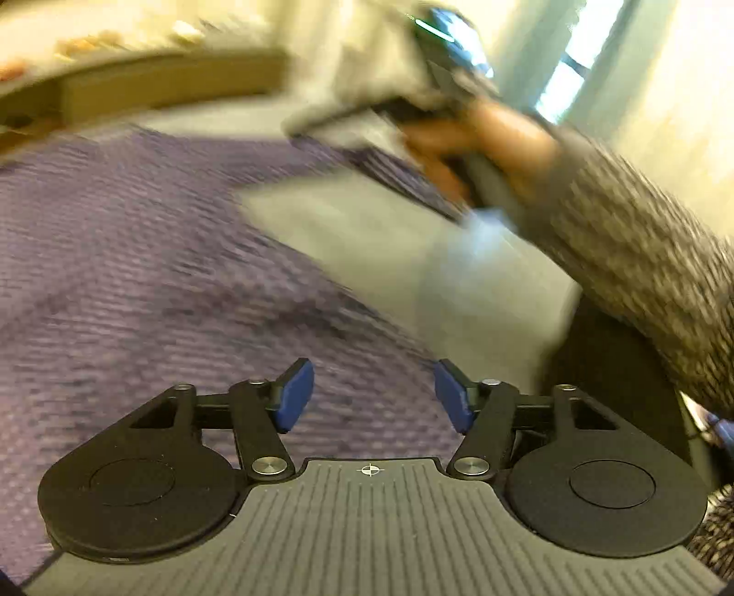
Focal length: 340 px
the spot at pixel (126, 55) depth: 90.5 cm
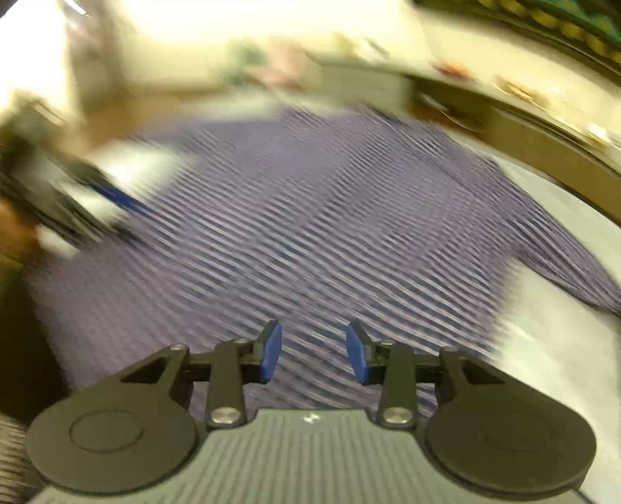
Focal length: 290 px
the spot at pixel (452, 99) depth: 134.0 cm
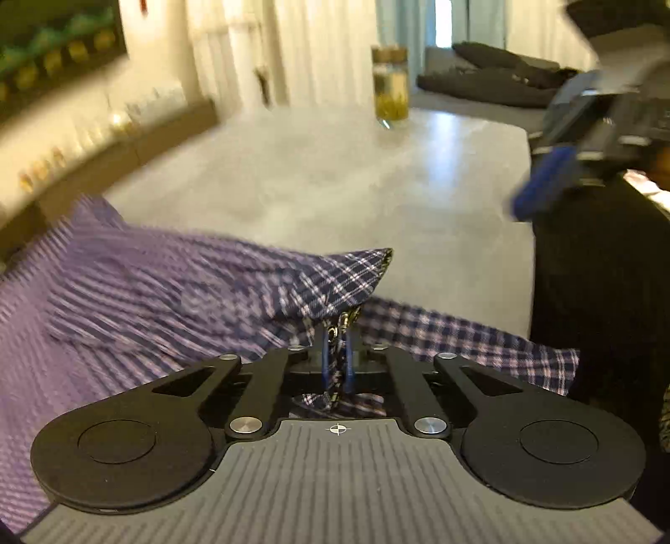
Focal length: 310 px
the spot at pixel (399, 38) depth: 134.5 cm
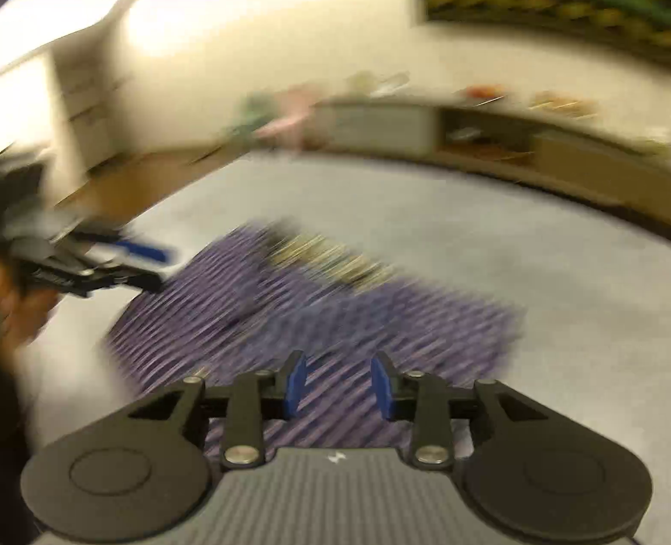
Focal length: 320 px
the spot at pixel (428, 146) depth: 142.4 cm
